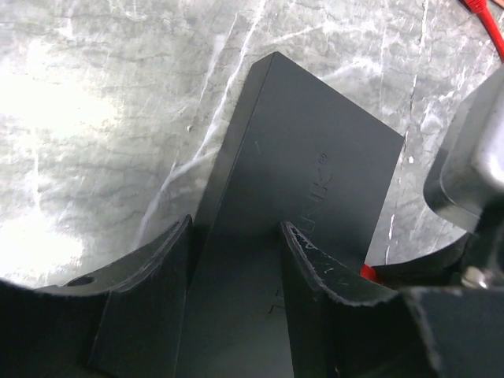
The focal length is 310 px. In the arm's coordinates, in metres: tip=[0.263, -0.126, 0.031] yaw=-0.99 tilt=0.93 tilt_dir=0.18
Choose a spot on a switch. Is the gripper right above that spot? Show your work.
Switch: pixel (315, 173)
Spot straight below the gripper: (238, 227)
Gap right in the picture ~ 0.041 m
Gap up in the picture ~ 0.027 m
Picture right, in the arm's axes = (cos(yaw), sin(yaw)) = (cos(-0.99), sin(-0.99)) = (0.549, -0.836)
Picture up, in the arm's axes = (-sin(yaw), cos(yaw)) = (0.836, 0.549)
Move = gap right * picture right + gap up * picture up = 0.041 * (0.549, -0.836) + 0.027 * (0.836, 0.549) = (0.045, -0.019) m
New position = tip + move = (0.263, -0.126) + (0.045, -0.019) = (0.308, -0.145) m
Length of the move = sqrt(0.045**2 + (-0.019)**2) = 0.049 m
Lined up (within 0.02 m)? 0.049 >= 0.02, so no
